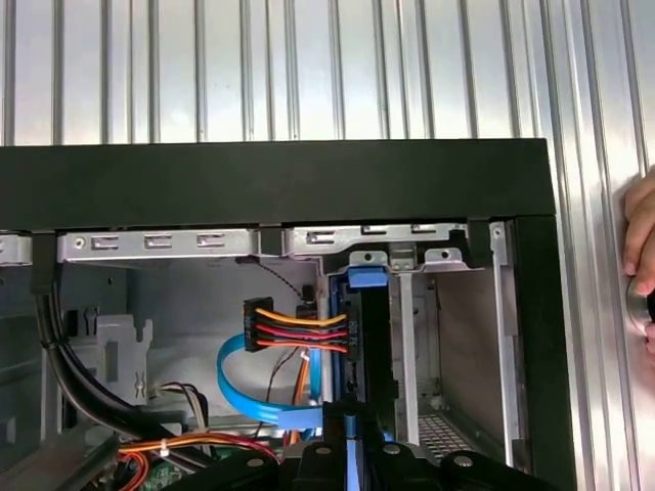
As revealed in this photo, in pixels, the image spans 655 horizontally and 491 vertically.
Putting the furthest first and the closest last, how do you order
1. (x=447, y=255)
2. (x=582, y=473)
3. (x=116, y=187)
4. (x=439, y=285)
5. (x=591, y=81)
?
(x=591, y=81) → (x=582, y=473) → (x=439, y=285) → (x=447, y=255) → (x=116, y=187)

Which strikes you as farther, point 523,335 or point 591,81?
point 591,81

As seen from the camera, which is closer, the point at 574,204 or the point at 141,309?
the point at 141,309

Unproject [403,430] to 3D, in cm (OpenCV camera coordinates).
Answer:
(3.5, 8.3, 18.6)

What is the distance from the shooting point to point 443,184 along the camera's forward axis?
175 mm

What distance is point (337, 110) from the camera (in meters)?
0.359

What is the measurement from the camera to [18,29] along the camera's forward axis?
0.347 metres

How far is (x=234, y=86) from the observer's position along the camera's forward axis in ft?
1.164

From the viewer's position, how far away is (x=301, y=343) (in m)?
0.183

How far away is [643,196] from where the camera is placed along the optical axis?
0.350 meters

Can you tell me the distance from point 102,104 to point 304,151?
0.268 meters

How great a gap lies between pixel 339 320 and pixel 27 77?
35.8cm

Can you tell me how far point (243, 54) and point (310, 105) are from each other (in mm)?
76

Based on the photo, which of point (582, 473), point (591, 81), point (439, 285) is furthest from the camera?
point (591, 81)

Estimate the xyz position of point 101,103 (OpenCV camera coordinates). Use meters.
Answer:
(-0.195, -0.127, 0.347)

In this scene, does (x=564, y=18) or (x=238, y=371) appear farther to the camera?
(x=564, y=18)

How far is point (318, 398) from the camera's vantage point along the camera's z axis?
259mm

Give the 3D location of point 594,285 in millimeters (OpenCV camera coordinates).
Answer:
(239, 32, 360)

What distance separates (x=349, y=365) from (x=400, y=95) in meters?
0.267

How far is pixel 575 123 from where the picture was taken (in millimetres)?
370

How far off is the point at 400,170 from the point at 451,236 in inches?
1.55

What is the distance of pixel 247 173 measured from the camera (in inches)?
6.69

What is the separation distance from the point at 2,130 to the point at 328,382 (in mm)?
354
